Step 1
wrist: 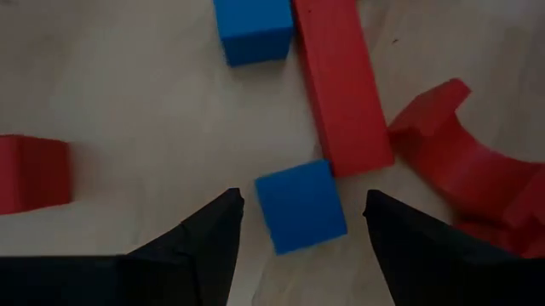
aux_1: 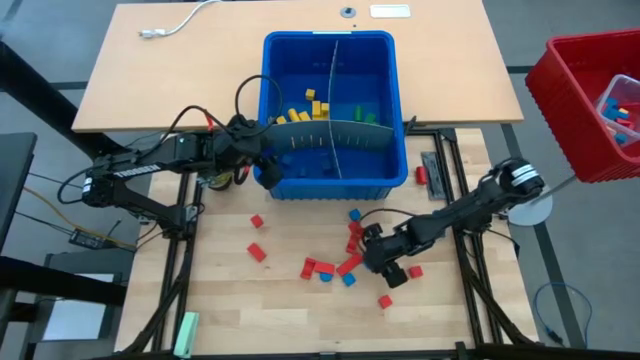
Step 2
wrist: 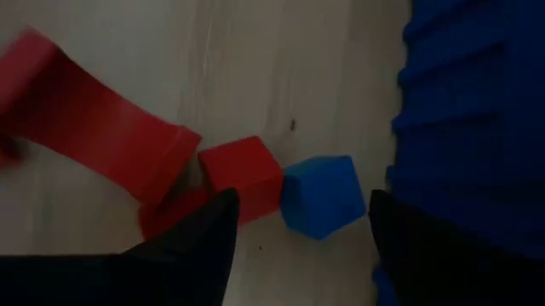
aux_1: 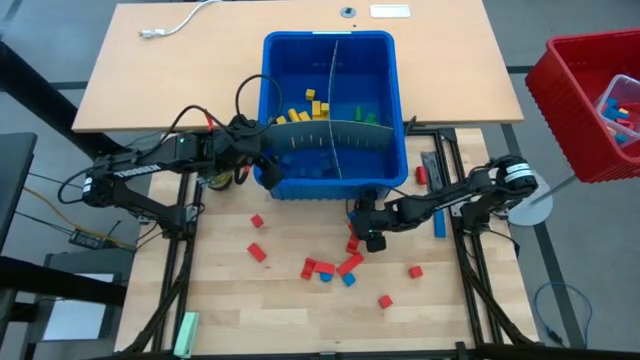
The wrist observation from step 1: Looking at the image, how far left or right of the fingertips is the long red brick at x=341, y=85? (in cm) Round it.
2 cm right, roughly.
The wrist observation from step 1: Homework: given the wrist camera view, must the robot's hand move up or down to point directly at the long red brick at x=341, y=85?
It has to go up to point at the long red brick at x=341, y=85.
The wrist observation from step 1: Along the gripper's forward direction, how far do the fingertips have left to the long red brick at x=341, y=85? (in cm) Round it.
3 cm or so.
